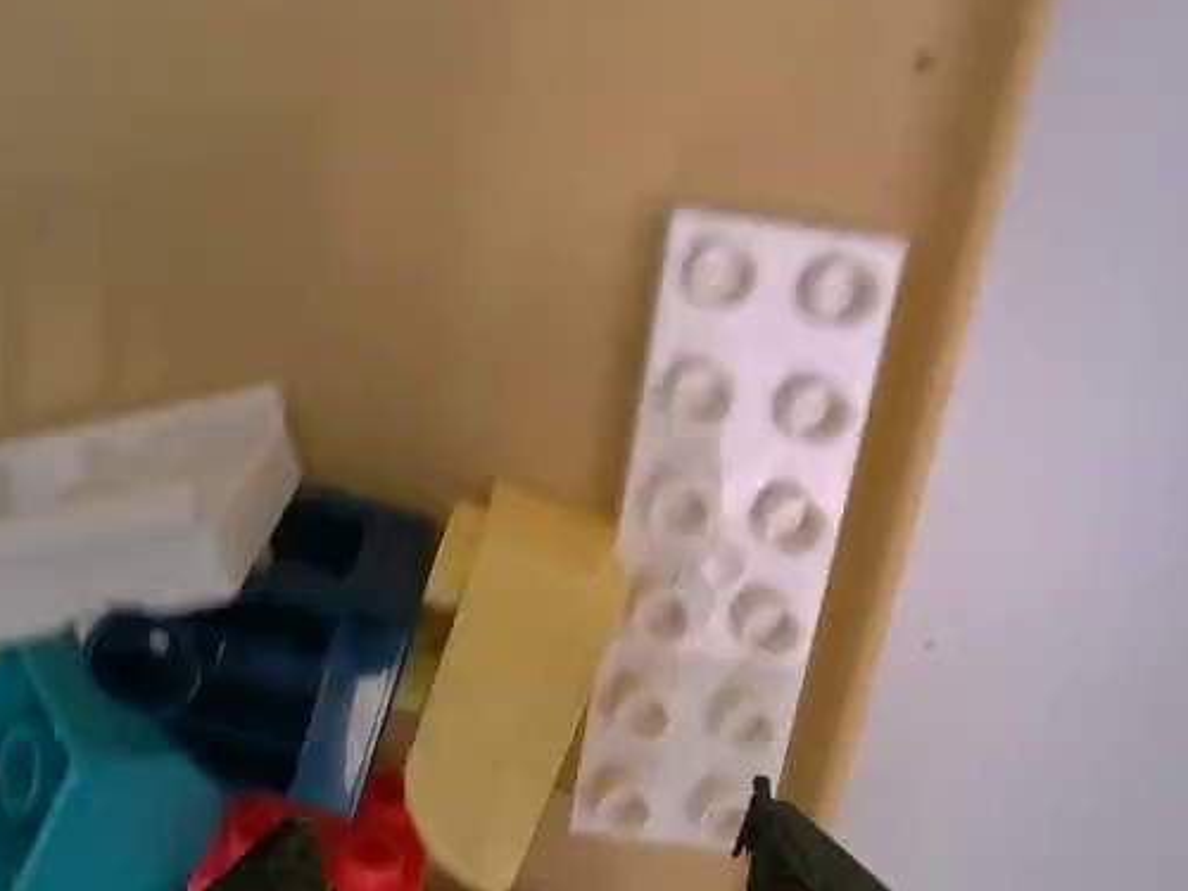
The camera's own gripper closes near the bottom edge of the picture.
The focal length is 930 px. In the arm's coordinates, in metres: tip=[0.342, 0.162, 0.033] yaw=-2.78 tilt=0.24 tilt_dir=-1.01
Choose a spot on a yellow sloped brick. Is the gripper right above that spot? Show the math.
Yellow sloped brick: at (512, 697)
Spot straight below the gripper: (545, 735)
Gap right in the image ≈ -0.005 m
Gap up in the image ≈ 0.005 m
Image right, in the arm's axes = (cos(yaw), sin(yaw)) = (cos(-2.78), sin(-2.78)) = (-0.935, -0.354)
Image up, in the arm's axes = (-sin(yaw), cos(yaw)) = (0.354, -0.935)
Move = gap right · image right + gap up · image up = -0.005 · (-0.935, -0.354) + 0.005 · (0.354, -0.935) = (0.006, -0.003) m
New position = tip + move = (0.342, 0.162) + (0.006, -0.003) = (0.348, 0.159) m
Distance to move = √(0.006² + (-0.003)²) = 0.007 m
Lined up (within 0.02 m)? 0.007 < 0.02, so yes
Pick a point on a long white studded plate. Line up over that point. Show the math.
Long white studded plate: at (742, 526)
Spot straight below the gripper: (545, 735)
Gap right in the image ≈ 0.028 m
Gap up in the image ≈ 0.024 m
Image right, in the arm's axes = (cos(yaw), sin(yaw)) = (cos(-2.78), sin(-2.78)) = (-0.935, -0.354)
Image up, in the arm's axes = (-sin(yaw), cos(yaw)) = (0.354, -0.935)
Move = gap right · image right + gap up · image up = 0.028 · (-0.935, -0.354) + 0.024 · (0.354, -0.935) = (-0.018, -0.032) m
New position = tip + move = (0.342, 0.162) + (-0.018, -0.032) = (0.324, 0.130) m
Distance to move = √((-0.018)² + (-0.032)²) = 0.037 m
Already lined up (within 0.02 m)? 0.037 ≥ 0.02, so no
